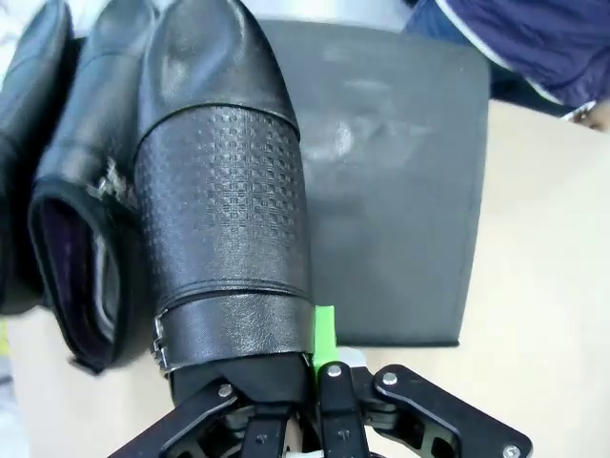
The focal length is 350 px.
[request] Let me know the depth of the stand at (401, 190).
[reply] 25.2 centimetres, roughly.
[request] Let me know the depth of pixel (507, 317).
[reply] 33.8 centimetres, roughly.
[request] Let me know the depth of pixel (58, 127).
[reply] 17.8 centimetres, roughly.
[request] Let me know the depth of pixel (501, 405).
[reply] 32.8 centimetres, roughly.
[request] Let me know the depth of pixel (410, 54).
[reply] 23.5 centimetres, roughly.
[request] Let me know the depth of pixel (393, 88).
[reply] 23.9 centimetres, roughly.
